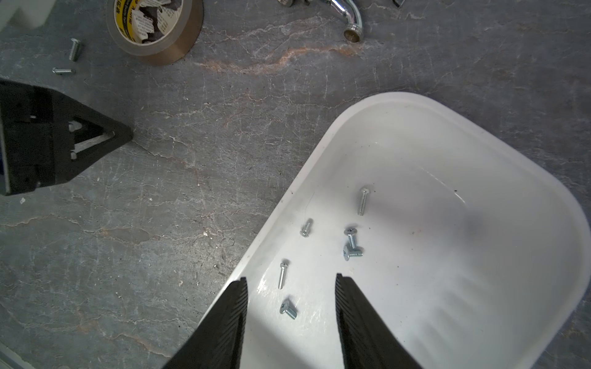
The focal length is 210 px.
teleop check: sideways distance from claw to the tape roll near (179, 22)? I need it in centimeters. left: 11.4
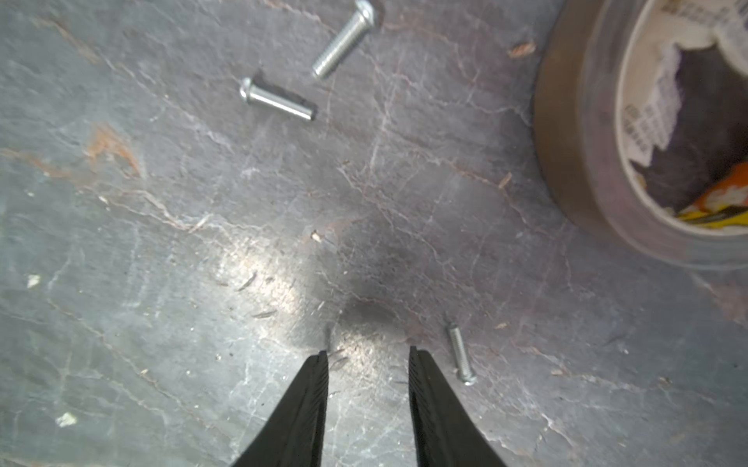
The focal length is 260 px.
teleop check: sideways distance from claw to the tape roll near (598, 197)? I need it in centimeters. right: 6.7
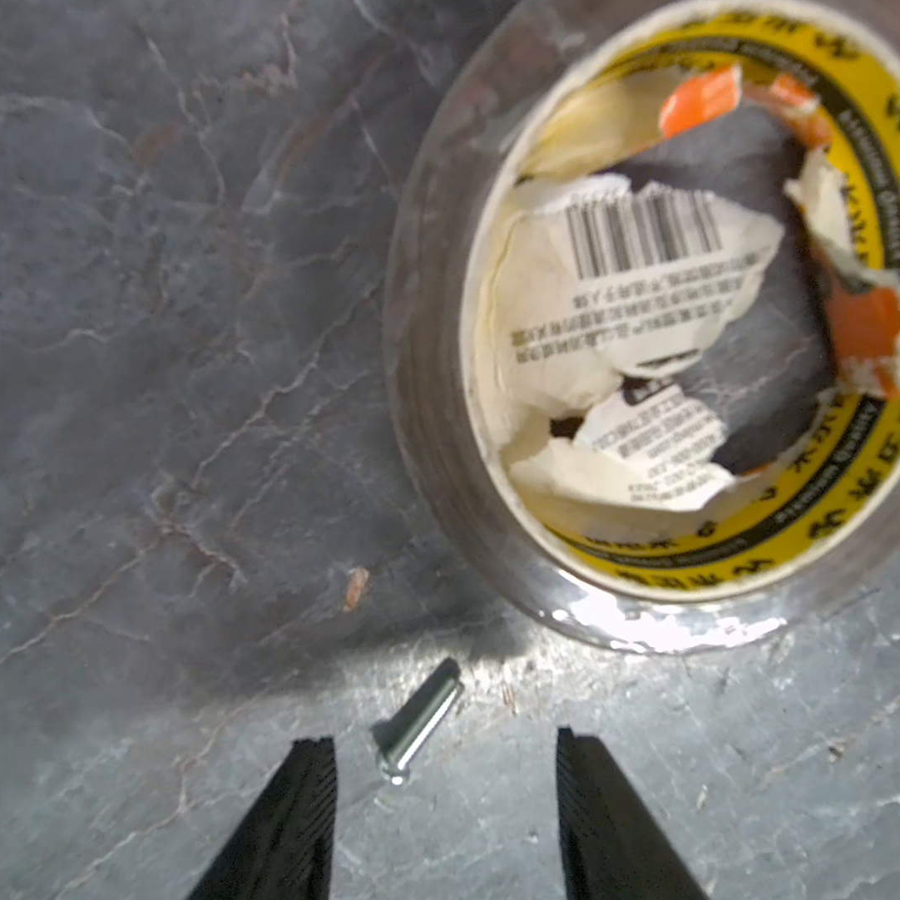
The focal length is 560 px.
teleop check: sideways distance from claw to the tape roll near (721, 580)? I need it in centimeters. right: 4.8
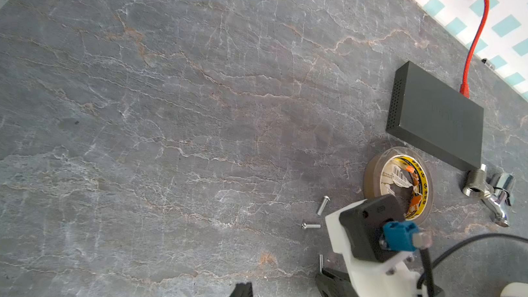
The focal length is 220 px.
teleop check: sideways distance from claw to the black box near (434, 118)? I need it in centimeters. right: 20.7
